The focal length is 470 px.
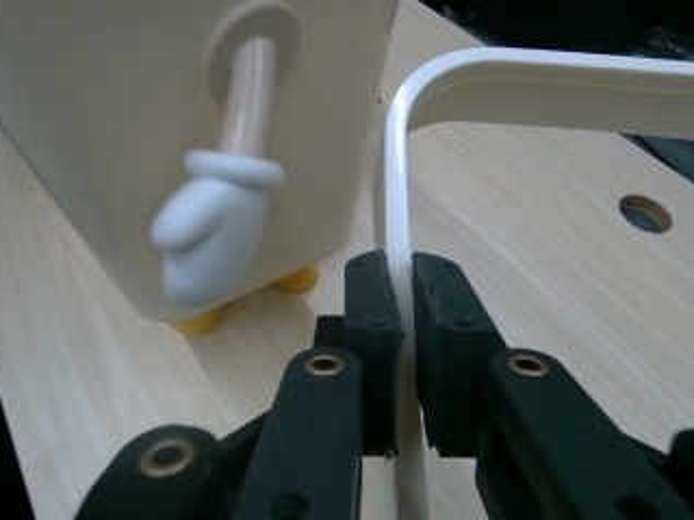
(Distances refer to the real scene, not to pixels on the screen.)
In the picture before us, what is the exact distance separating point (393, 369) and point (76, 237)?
1.208 ft

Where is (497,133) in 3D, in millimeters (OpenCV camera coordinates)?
(159, -134, 492)

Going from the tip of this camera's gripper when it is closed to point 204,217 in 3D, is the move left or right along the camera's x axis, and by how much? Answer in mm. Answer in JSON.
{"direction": "left", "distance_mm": 50}

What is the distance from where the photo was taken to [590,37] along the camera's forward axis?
1.660m

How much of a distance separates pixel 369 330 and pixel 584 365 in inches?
12.45

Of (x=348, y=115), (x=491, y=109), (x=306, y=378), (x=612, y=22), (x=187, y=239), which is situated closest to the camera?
(x=306, y=378)

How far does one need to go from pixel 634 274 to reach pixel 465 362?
1.274 feet

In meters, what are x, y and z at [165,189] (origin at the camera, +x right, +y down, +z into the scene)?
(-0.067, -0.026, 0.177)

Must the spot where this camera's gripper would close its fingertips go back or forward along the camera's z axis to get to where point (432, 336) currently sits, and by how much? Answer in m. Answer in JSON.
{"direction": "back", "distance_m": 0.034}

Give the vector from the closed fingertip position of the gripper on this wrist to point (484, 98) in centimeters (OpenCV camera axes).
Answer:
(3.8, -6.4, 5.5)

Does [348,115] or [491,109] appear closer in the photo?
[491,109]

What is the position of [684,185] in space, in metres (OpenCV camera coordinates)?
(0.343, -0.076, 0.467)

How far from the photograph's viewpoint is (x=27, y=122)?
0.141m

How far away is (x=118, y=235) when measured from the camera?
19.0 centimetres

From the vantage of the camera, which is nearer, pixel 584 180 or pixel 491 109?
pixel 491 109

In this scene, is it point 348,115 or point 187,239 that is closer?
point 187,239

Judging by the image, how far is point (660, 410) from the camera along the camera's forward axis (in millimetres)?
319

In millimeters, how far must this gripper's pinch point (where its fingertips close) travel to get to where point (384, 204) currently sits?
23

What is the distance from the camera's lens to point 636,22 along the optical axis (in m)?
1.803

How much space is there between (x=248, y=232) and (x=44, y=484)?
0.761 ft

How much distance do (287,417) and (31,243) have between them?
0.386m

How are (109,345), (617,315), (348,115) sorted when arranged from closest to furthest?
(348,115), (109,345), (617,315)

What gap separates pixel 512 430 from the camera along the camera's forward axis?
2.38 inches

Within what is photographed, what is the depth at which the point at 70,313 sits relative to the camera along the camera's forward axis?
332 millimetres

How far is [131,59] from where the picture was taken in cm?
13.4

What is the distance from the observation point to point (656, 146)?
5.101 ft

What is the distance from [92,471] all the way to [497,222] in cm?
35.0
